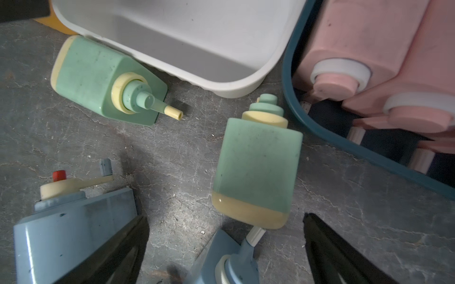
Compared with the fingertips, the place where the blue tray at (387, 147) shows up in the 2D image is higher.
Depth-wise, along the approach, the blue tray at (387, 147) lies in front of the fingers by 0.077 metres.
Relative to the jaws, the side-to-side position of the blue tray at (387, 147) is 0.163 metres right.
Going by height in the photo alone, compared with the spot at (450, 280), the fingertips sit higher.
